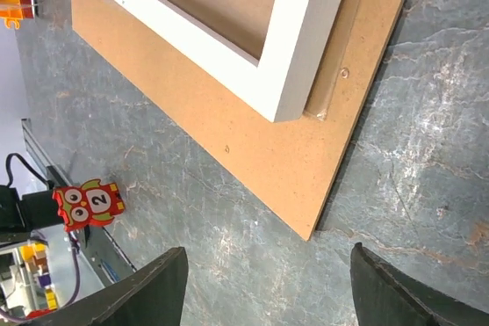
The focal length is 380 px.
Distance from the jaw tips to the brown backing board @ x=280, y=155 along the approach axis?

8.8 centimetres.

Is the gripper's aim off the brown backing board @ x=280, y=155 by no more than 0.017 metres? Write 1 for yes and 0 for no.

0

